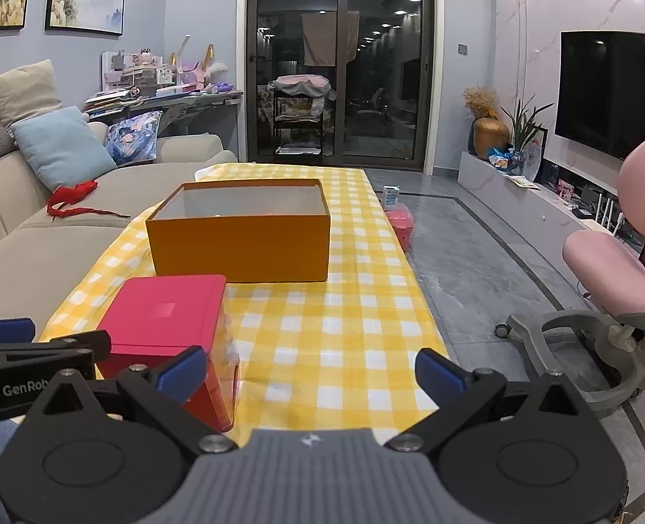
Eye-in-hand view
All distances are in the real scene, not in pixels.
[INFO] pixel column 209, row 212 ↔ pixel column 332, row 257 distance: 0.29m
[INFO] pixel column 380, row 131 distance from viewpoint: 2.89m
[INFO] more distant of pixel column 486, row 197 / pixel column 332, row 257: pixel column 486, row 197
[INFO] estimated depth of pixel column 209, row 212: 0.67m
